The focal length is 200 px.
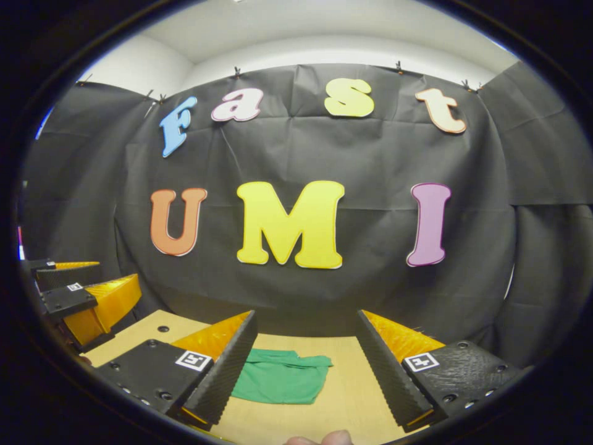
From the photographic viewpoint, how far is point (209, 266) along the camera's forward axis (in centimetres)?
64.5

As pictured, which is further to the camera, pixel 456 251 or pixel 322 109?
pixel 322 109

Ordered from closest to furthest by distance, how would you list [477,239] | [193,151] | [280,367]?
[280,367] < [477,239] < [193,151]

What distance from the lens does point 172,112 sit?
0.722 meters

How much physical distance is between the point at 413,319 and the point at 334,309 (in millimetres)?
336

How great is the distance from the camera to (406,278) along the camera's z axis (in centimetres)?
56.4

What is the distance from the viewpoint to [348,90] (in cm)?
64.7

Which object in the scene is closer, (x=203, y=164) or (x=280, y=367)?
(x=280, y=367)

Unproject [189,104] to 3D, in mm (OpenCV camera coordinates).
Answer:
(-551, -679, 716)

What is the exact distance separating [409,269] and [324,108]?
73.5cm

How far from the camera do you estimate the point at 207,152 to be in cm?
67.8

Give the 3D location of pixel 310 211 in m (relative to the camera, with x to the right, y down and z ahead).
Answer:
(0.042, -0.040, 0.606)

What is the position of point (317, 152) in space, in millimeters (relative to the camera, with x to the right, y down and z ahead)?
(69, -269, 630)

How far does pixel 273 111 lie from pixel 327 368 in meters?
1.046

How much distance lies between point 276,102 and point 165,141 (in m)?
0.545

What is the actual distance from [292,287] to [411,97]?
1025mm

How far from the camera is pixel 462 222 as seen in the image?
52.7 cm

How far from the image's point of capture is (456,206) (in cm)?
53.2

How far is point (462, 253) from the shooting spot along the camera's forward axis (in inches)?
20.68

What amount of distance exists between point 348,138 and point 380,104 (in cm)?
27.4

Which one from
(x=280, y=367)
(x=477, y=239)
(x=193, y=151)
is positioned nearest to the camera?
(x=280, y=367)

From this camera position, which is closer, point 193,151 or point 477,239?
point 477,239

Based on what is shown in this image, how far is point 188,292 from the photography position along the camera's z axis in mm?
648
